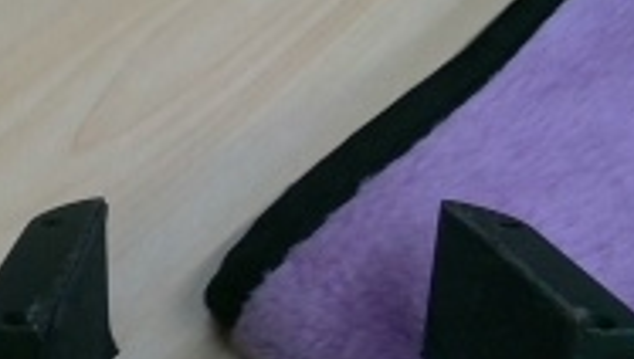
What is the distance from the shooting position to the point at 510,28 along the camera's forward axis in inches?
6.49

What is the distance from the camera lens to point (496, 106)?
0.486 feet

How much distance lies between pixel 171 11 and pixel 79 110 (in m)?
0.033

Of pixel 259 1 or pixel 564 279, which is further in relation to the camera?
pixel 259 1

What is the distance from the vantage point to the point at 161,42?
0.529 feet

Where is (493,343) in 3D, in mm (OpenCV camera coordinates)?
(19, 19, 86)

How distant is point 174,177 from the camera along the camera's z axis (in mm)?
143

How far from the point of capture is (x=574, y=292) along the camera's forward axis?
7.7cm

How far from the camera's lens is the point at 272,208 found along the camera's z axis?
0.386ft

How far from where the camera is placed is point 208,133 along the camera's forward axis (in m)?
0.150

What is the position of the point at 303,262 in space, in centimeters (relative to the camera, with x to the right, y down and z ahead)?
(-0.2, 1.3, 11.4)

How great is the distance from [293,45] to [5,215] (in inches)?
2.83

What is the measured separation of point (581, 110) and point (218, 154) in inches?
2.76

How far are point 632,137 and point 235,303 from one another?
0.081 meters

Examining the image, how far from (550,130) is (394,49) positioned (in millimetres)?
39

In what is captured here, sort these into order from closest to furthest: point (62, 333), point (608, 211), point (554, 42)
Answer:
point (62, 333)
point (608, 211)
point (554, 42)

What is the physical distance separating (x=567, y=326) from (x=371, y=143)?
5.6 centimetres

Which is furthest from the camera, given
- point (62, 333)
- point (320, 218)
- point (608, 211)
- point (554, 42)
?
point (554, 42)

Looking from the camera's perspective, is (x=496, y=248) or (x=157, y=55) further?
(x=157, y=55)

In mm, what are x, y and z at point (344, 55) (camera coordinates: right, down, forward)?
(5, -27, 165)

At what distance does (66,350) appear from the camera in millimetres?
74

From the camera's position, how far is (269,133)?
151 millimetres

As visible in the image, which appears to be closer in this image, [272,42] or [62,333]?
[62,333]
